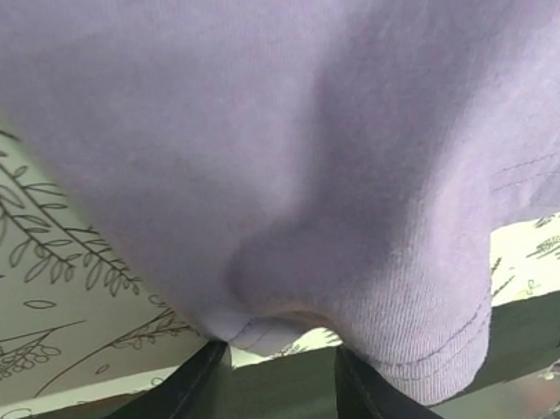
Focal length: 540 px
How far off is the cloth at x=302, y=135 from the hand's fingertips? It's 7.2 centimeters.
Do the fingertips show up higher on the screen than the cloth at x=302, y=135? No.
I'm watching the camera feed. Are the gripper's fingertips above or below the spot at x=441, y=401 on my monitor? In the 2D image, the gripper's fingertips are above the spot at x=441, y=401.
